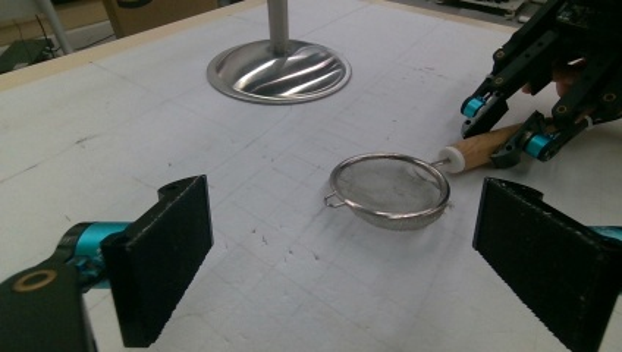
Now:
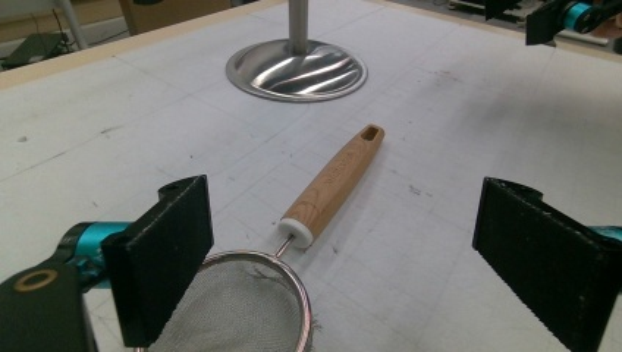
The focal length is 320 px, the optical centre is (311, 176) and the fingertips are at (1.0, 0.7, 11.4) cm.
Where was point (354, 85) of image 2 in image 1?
[337, 85]
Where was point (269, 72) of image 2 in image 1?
[251, 75]
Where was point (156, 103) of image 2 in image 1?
[134, 110]
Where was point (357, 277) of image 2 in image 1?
[339, 285]
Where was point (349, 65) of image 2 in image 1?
[333, 65]
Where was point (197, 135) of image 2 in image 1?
[176, 142]
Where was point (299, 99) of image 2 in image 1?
[282, 100]
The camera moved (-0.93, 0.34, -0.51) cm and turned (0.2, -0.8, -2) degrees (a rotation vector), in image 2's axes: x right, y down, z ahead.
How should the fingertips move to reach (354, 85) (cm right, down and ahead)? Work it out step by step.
Match in image 1: (337, 85)
Lens distortion: small
Without the rotation = (337, 85) rotated by (-0.2, 0.8, 2) degrees = (345, 87)
Disparity in x = 345 − 354 = -9 px, too small to triangulate
Depth by eye ≈ 31.2 cm
Right of the camera = (x − centre x) × depth ÷ focal length = (354 − 311) × 31.2 ÷ 320 = 4.2 cm
Down from the camera = (y − centre y) × depth ÷ focal length = (85 − 176) × 31.2 ÷ 320 = -8.9 cm
Offset = (right, down, depth) − fingertips = (4.2, -8.9, 31.2) − (1.0, 0.7, 11.4) = (3.2, -9.6, 19.8) cm
Would the fingertips close on that exact spot? no
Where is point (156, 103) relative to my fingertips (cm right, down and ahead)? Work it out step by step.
Match in image 1: (134, 110)
Lens distortion: small
Without the rotation = (134, 110) rotated by (-0.2, 0.8, 2) degrees = (142, 106)
Disparity in x = 142 − 156 = -14 px
Pixels from centre = 142 − 311 = -169 px
Depth = (focal length × move right − pixels from centre × move ahead) ÷ disparity = (320 × (-0.93) − (-169) × (-0.51)) ÷ (-14) = (-297.6 − 86.19) ÷ (-14) = -383.79 ÷ (-14) = 27.4 cm
Right of the camera = (x − centre x) × depth ÷ focal length = (156 − 311) × 27.4 ÷ 320 = -13.3 cm
Down from the camera = (y − centre y) × depth ÷ focal length = (103 − 176) × 27.4 ÷ 320 = -6.3 cm
Offset = (right, down, depth) − fingertips = (-13.3, -6.3, 27.4) − (1.0, 0.7, 11.4) = (-14.3, -7.0, 16.0) cm
Would the fingertips close on that exact spot? no
